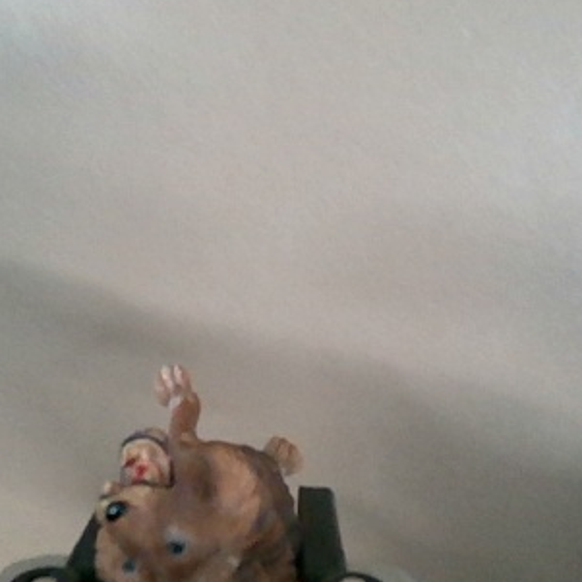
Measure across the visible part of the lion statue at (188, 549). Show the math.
Real size: about 3.2 cm
Edges: (95, 550), (296, 548)
Size in the image = sqrt((296 - 95)^2 + (550 - 548)^2) = 201 px
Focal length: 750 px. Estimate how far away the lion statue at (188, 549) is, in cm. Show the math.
Distance from the camera = focal length * real size / size in the image = 750 * 3.2 / 201 = 11.9 cm
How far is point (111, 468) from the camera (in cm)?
26.0
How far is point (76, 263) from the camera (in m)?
0.246
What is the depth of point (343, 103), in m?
0.230
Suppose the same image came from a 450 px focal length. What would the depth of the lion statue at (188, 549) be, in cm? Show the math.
Distance from the camera = focal length * real size / size in the image = 450 * 3.2 / 201 = 7.2 cm
